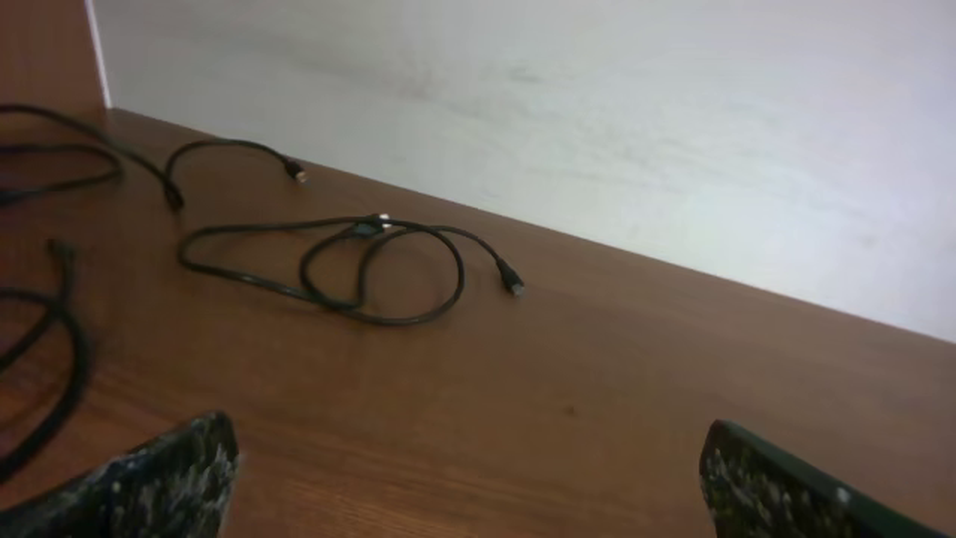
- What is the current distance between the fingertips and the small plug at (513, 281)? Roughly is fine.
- approx 389 mm
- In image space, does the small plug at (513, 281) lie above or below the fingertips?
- above
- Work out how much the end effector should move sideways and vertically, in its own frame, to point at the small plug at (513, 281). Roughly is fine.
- right by 33 mm / down by 150 mm
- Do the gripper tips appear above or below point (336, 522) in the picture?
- above
